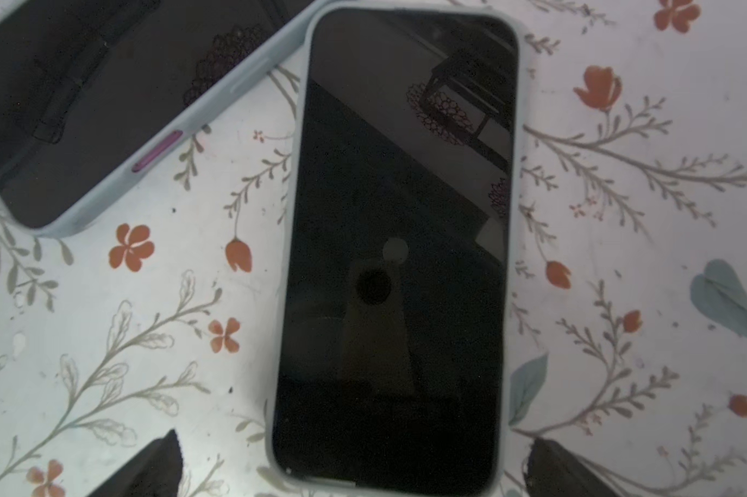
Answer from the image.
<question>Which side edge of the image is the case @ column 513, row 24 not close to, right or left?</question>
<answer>Left</answer>
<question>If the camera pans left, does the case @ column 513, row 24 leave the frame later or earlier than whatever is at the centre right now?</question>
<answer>Earlier</answer>
